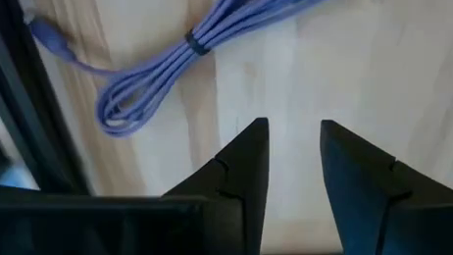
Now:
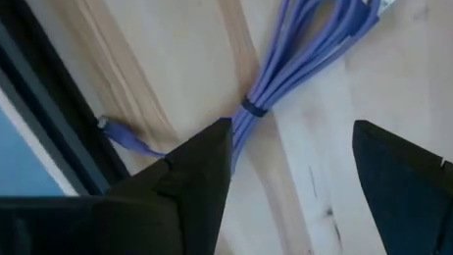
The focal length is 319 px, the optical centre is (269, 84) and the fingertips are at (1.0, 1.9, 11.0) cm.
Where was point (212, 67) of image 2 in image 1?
out of view
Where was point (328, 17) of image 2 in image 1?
out of view
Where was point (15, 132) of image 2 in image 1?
out of view
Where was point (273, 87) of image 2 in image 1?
[220, 28]
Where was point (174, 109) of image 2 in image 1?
[112, 24]
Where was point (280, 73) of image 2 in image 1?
[231, 15]
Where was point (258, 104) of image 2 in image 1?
[201, 41]
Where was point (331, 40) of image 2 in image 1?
out of view
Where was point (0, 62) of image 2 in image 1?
out of view
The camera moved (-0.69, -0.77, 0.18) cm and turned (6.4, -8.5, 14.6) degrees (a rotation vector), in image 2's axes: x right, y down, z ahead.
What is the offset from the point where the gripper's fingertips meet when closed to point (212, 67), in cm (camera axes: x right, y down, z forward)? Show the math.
Same point in image 1: out of view, so can't triangulate
Depth ≈ 16.3 cm
Right of the camera = (x - centre x) * depth / focal length = (212 - 269) * 16.3 / 319 = -2.9 cm
Down from the camera = (y - centre y) * depth / focal length = (67 - 84) * 16.3 / 319 = -0.9 cm
From the fingertips = (right, down, depth) - fingertips = (-2.9, -0.9, 16.3) - (1.0, 1.9, 11.0) = (-3.9, -2.8, 5.3) cm
Would the fingertips close on that exact spot? no
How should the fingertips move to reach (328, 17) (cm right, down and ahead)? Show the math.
Same point in image 1: out of view, so can't triangulate
Depth ≈ 14.7 cm
Right of the camera = (x - centre x) * depth / focal length = (328 - 269) * 14.7 / 319 = 2.7 cm
Down from the camera = (y - centre y) * depth / focal length = (17 - 84) * 14.7 / 319 = -3.1 cm
From the fingertips = (right, down, depth) - fingertips = (2.7, -3.1, 14.7) - (1.0, 1.9, 11.0) = (1.7, -5.0, 3.7) cm
Would the fingertips close on that exact spot? no
